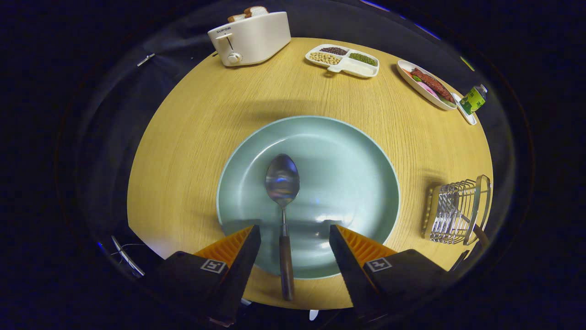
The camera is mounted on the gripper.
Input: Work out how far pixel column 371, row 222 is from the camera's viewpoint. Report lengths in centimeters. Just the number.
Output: 14.9
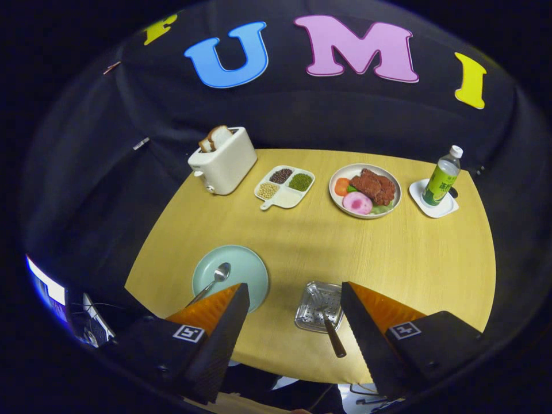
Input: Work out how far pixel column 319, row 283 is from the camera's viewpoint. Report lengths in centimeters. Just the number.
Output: 32.2
